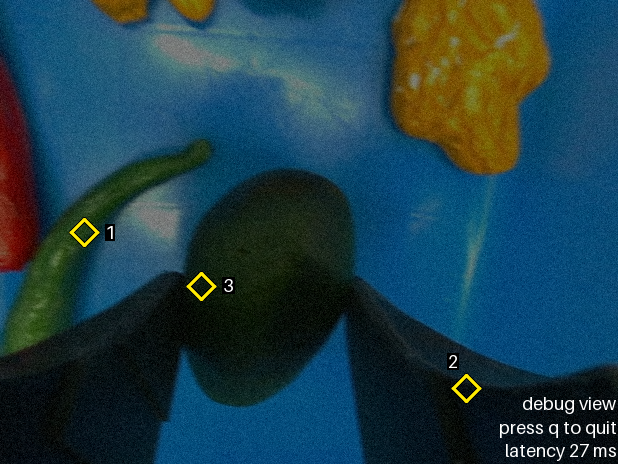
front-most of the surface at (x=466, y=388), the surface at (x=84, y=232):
The surface at (x=466, y=388).
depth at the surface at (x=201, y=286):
11.7 cm.
